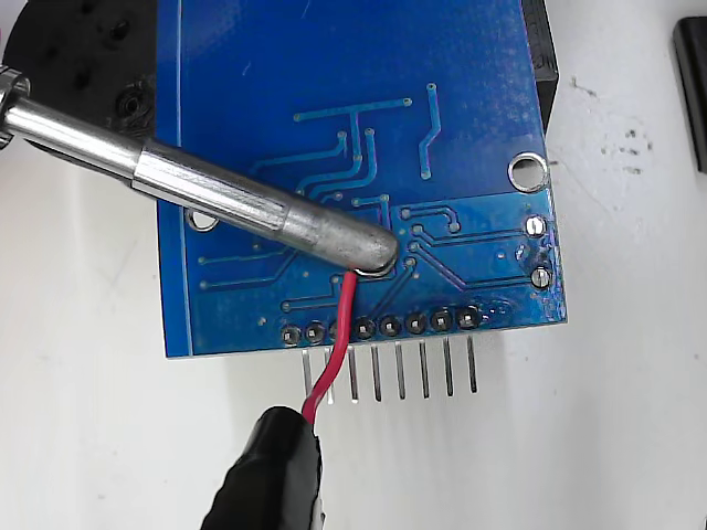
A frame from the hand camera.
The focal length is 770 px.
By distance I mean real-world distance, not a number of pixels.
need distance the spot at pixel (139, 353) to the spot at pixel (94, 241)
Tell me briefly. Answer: That's roughly 0.044 m.
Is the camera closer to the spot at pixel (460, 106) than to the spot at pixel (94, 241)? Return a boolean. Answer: true
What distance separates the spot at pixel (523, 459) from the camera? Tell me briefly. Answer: The camera is 0.226 m from the spot at pixel (523, 459).
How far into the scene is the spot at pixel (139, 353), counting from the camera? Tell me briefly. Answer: Around 0.250 m.
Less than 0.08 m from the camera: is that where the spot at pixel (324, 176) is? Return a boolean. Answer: false
